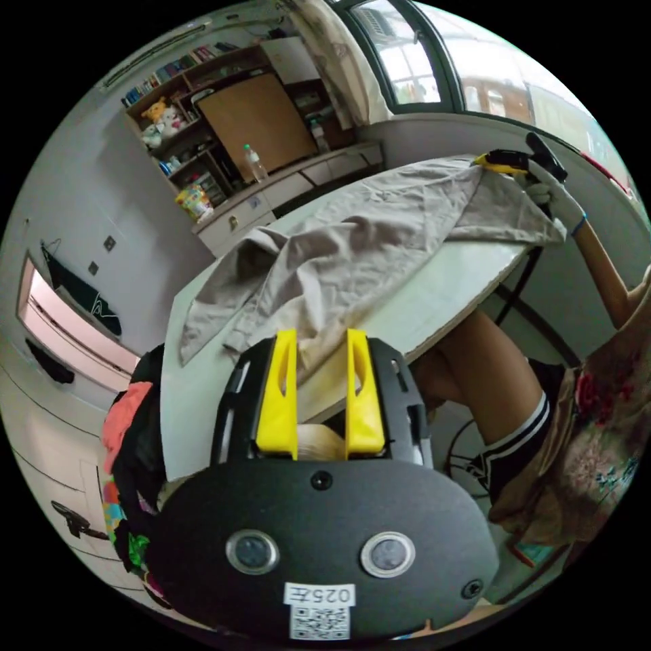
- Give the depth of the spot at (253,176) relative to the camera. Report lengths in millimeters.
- Estimated at 872 mm.
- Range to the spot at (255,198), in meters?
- Somewhere near 0.851 m.
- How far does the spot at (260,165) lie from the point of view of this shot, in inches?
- I'd estimate 32.4 in.
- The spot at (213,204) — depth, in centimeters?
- Approximately 98.4 cm.
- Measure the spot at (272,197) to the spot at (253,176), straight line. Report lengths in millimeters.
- They're about 229 mm apart.
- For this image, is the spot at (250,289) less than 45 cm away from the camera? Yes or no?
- yes
